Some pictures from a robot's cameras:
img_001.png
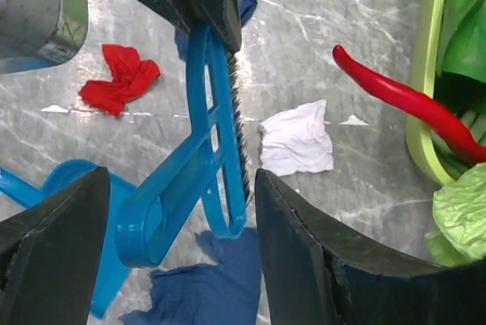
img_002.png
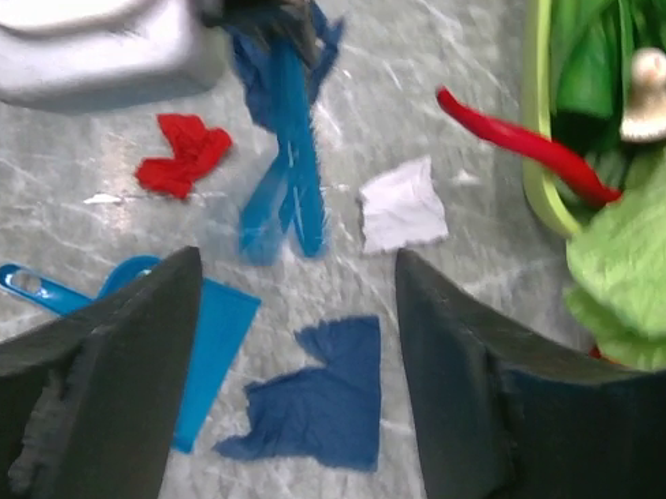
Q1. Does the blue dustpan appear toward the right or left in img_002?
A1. Left

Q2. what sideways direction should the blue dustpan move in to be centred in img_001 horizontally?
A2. Right

